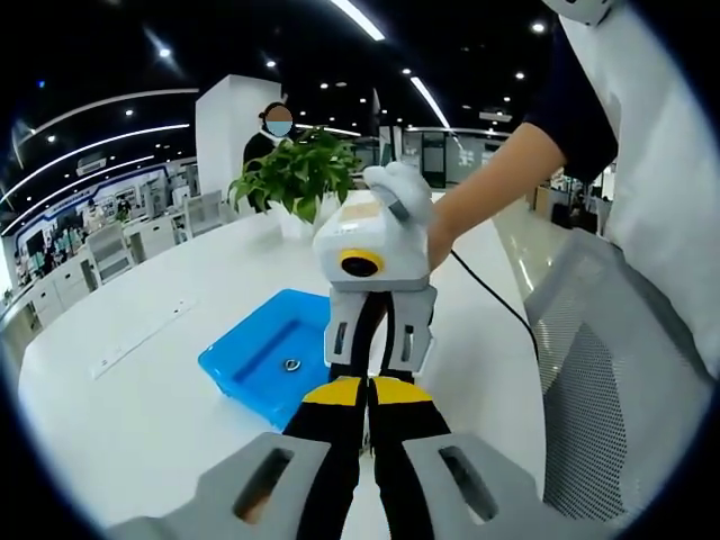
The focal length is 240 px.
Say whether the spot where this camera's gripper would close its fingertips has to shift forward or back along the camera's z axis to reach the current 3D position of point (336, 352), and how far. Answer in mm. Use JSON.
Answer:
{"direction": "forward", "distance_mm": 58}

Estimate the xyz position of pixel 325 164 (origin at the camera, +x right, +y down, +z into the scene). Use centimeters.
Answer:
(-10.7, -28.9, 60.0)

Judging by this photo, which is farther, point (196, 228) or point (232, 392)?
point (196, 228)

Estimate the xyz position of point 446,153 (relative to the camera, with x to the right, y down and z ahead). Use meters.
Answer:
(2.003, -2.887, 5.126)

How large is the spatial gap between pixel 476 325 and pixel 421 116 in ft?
19.818

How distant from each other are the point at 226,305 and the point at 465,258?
0.522 metres

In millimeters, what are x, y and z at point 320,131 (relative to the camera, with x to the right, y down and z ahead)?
(-134, -418, 616)

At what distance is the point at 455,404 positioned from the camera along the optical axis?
0.200m

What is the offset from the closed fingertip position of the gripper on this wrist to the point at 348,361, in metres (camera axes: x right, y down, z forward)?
(-0.016, 0.009, 0.051)

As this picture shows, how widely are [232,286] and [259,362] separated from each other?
0.838 ft

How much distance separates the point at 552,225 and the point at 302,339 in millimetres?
6065

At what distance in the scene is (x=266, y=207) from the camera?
2.293 feet

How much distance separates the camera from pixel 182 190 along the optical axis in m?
2.524

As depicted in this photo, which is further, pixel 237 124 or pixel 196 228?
pixel 237 124

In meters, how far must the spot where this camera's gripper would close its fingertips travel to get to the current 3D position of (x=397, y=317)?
0.063

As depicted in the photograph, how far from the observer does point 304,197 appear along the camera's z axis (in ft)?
2.025

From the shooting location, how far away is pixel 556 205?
394.0 centimetres

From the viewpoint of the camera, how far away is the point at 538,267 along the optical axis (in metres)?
2.467

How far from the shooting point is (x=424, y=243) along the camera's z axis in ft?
0.512

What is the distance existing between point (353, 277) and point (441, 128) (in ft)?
20.086

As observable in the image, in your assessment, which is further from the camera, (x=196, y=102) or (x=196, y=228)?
(x=196, y=102)

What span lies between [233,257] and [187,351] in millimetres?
393

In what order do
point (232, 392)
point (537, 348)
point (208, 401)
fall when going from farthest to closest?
point (537, 348)
point (208, 401)
point (232, 392)

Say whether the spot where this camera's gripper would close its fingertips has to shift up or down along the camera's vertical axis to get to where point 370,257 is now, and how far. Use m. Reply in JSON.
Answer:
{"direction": "up", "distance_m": 0.066}

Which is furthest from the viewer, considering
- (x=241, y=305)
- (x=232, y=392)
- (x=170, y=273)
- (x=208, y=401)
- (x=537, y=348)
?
(x=170, y=273)

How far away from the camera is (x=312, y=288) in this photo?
431mm

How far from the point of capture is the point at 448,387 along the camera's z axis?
22.2cm
